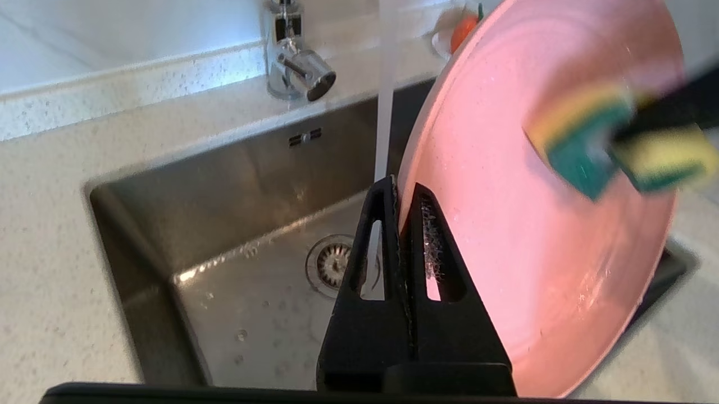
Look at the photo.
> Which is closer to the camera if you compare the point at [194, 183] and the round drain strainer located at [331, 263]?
The point at [194, 183]
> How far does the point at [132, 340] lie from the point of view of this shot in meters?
Approximately 0.281 m
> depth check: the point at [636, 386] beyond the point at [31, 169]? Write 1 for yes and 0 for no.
0
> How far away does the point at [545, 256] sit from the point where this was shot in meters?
Approximately 0.204 m
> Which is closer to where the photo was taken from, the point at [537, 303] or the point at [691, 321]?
The point at [537, 303]
